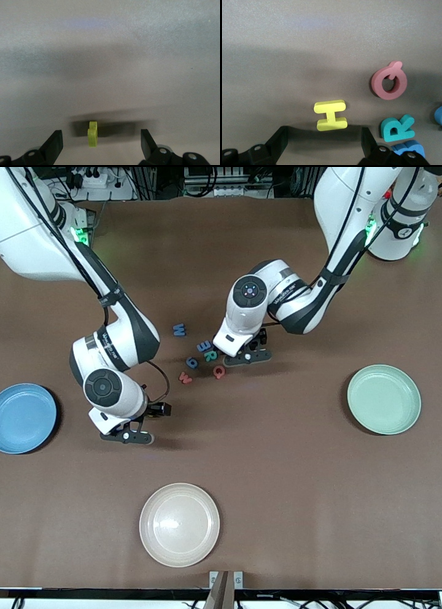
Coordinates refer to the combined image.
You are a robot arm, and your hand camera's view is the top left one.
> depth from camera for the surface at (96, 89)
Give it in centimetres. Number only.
14.7
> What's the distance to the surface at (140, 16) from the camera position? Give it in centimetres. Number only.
12.7
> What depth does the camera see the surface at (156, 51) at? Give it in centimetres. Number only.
13.6
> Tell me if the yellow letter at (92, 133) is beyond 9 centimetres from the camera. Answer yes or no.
yes
